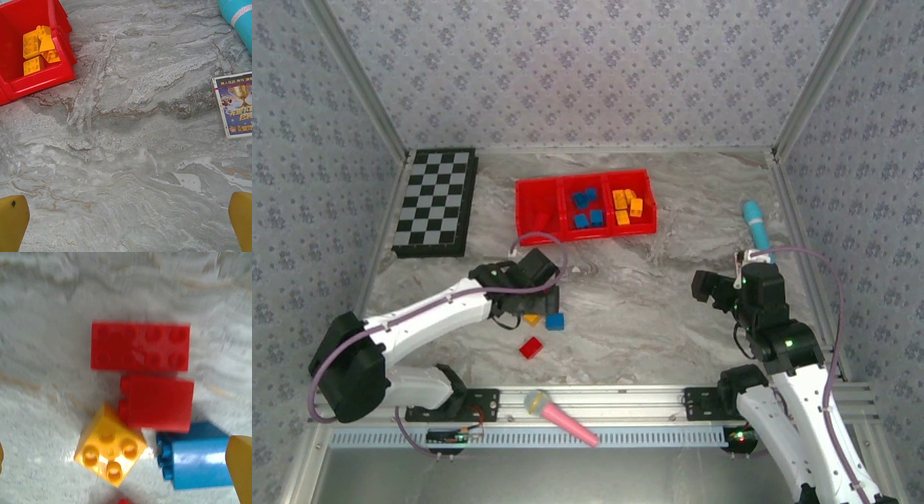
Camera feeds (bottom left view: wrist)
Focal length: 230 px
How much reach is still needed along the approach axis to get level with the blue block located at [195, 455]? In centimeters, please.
3.4
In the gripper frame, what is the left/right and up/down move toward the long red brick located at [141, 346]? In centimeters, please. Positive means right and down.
[1.8, -1.8]
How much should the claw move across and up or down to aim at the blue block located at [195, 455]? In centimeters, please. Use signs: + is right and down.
[5.1, 4.0]
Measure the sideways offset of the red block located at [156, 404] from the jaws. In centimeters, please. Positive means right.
2.6
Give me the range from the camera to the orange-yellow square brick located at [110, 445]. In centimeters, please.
12.8
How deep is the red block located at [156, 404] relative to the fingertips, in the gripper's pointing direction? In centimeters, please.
4.5
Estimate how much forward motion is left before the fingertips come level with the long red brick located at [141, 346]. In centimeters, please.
6.8
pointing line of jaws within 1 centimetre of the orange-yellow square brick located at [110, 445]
No
